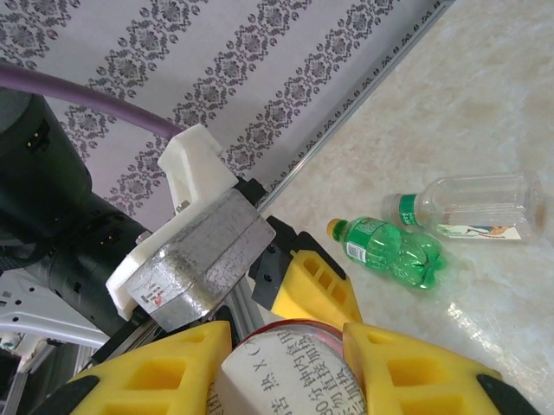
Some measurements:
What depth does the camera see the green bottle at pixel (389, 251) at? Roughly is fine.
0.38 metres or so.
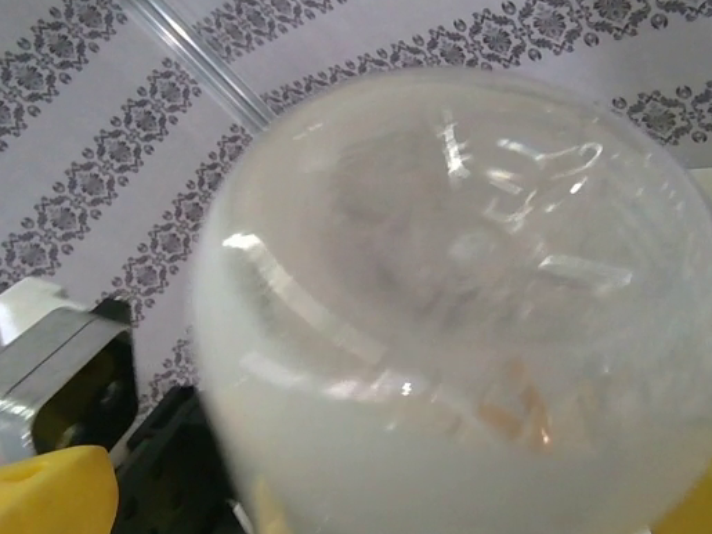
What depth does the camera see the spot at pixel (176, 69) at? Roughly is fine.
0.81 metres or so.
